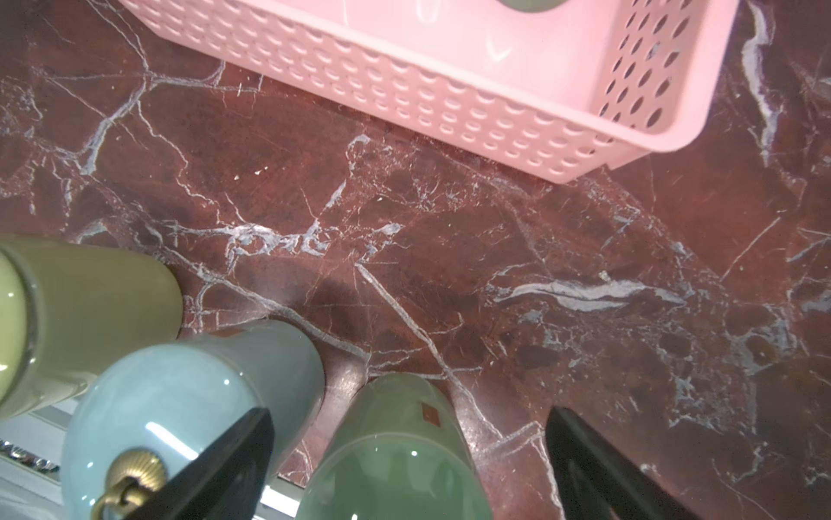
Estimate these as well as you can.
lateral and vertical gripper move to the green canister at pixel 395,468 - left 0.2 in, down 1.2 in
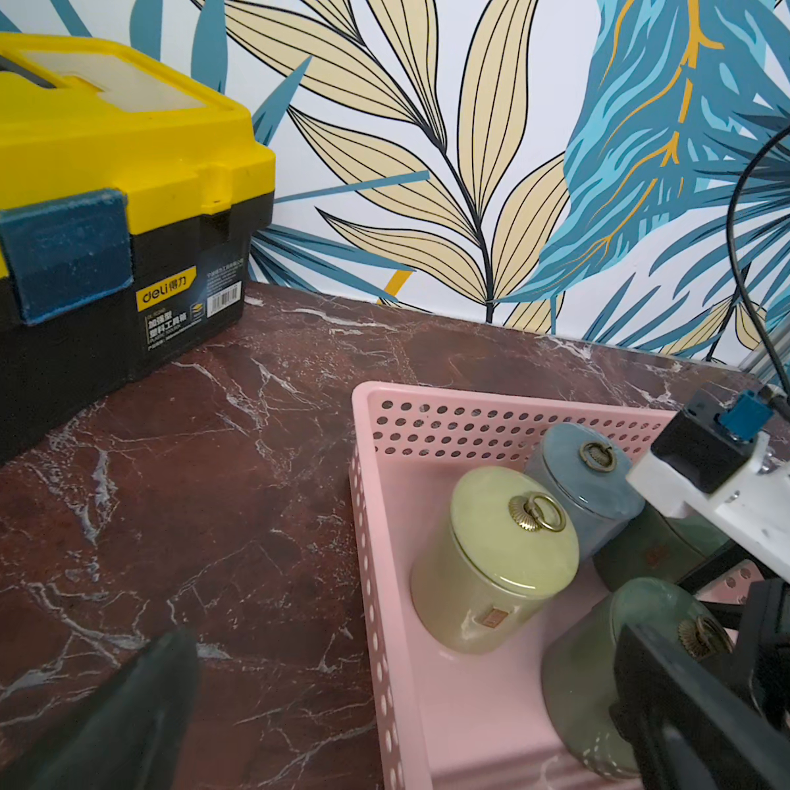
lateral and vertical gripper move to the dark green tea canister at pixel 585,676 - right 4.1 in, down 6.4 in
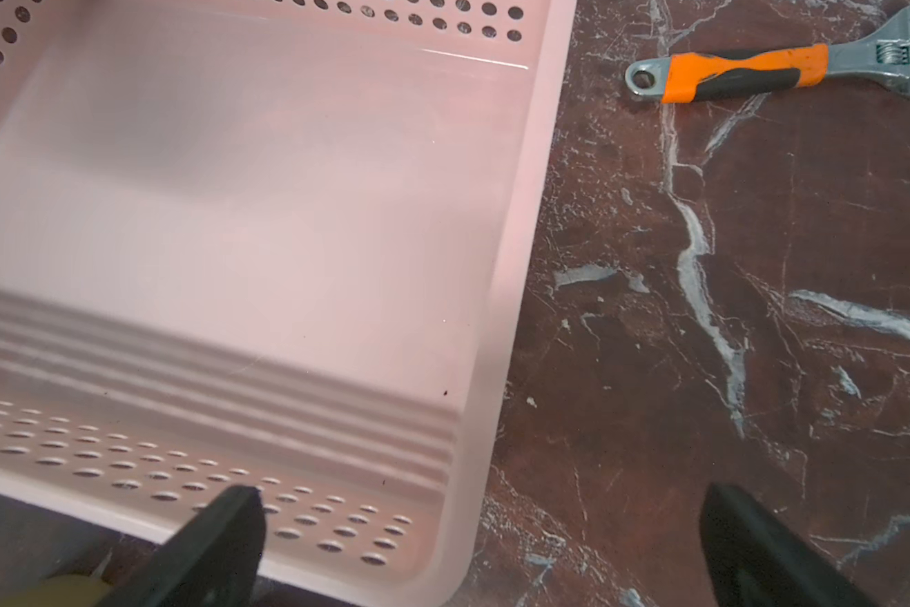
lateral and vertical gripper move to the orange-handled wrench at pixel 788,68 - right 6.9 in, up 2.0 in
